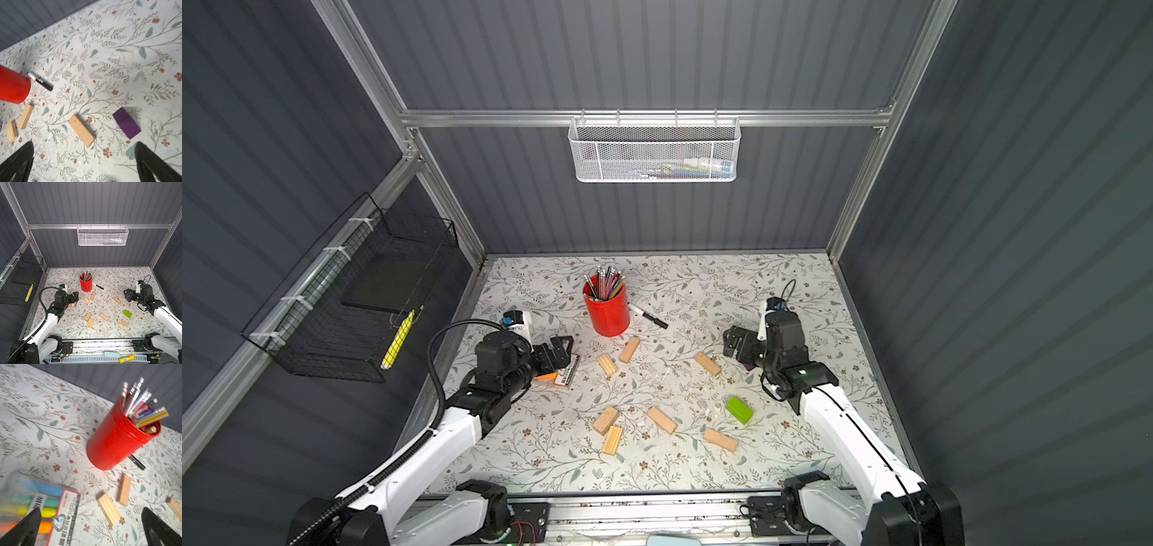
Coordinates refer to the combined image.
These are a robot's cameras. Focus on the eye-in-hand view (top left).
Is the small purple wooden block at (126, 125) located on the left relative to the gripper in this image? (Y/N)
N.
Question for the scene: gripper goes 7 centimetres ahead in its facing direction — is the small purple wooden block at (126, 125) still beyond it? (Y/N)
Y.
